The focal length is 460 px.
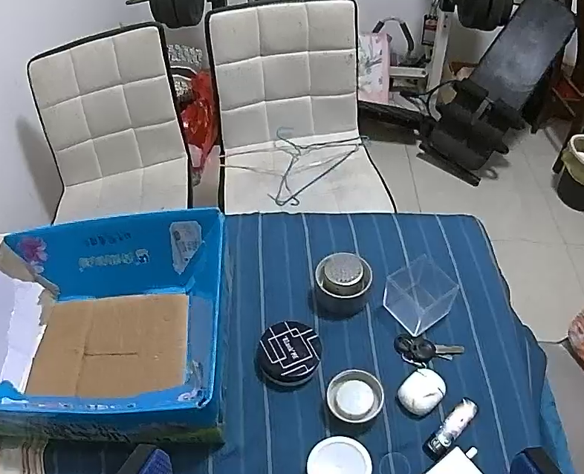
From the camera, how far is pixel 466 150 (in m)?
1.764

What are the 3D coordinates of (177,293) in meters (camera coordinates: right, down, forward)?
(-0.154, 0.072, 0.598)

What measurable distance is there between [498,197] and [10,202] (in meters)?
1.785

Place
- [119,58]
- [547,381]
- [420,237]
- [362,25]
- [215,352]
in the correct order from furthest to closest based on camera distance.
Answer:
[362,25]
[119,58]
[547,381]
[420,237]
[215,352]

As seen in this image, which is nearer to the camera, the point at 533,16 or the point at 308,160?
the point at 308,160

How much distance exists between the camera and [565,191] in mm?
1726

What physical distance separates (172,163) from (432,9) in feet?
4.726

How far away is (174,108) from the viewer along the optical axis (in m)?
1.209

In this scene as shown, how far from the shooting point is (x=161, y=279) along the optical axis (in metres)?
0.597

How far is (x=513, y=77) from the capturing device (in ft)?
5.414

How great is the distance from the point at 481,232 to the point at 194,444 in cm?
50.8

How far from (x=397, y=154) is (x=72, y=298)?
160.9 centimetres

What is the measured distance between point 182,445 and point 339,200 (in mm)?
789

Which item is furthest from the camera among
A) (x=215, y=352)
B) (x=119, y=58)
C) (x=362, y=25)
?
(x=362, y=25)

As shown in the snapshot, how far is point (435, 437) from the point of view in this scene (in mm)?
449

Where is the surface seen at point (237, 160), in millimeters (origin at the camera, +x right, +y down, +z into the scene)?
(-155, -220, 1281)

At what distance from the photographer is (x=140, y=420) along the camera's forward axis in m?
0.408

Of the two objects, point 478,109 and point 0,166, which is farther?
point 478,109

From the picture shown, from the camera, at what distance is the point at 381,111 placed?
2012 mm

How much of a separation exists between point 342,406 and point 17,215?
4.054 feet

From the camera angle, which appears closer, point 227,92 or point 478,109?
point 227,92

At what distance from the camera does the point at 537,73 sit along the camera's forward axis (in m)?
1.612

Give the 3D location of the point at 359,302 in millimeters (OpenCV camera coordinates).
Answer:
(84, 81, 558)
